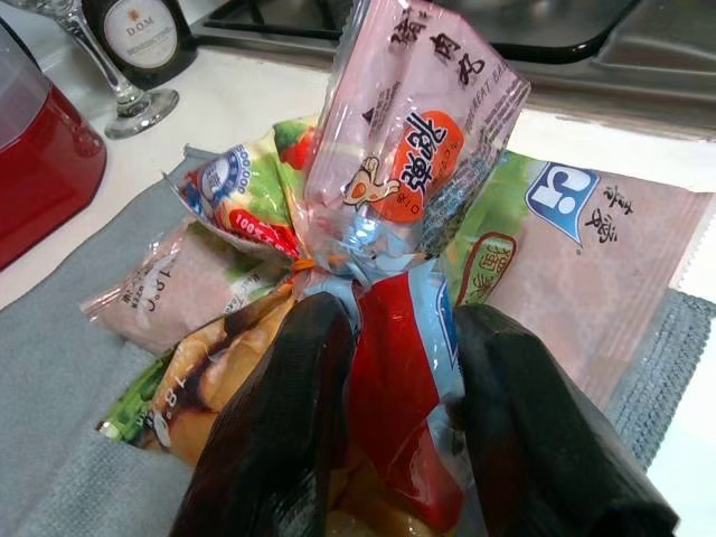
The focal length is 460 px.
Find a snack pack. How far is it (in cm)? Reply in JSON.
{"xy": [423, 105], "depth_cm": 10.9}
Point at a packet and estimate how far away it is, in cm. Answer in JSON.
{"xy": [195, 279], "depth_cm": 14.6}
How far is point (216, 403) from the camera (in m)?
0.114
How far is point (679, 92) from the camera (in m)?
0.175
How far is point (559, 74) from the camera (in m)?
0.204
